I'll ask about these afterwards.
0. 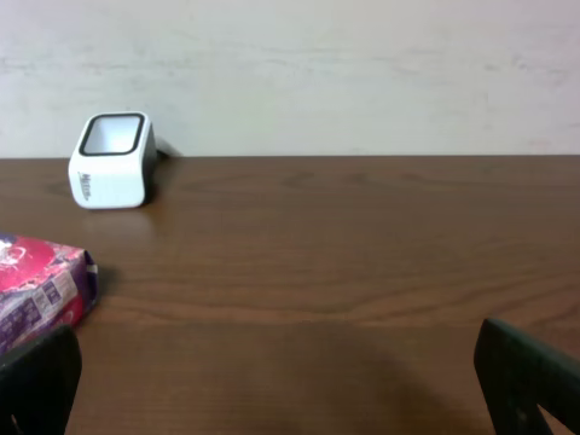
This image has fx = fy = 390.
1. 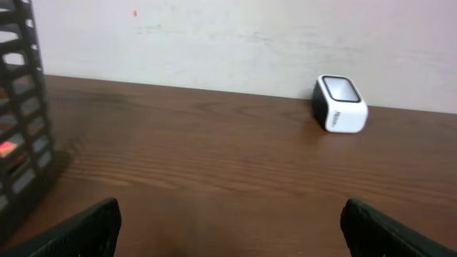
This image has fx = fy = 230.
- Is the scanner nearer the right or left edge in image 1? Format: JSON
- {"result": "right"}
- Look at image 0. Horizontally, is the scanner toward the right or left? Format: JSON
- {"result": "left"}
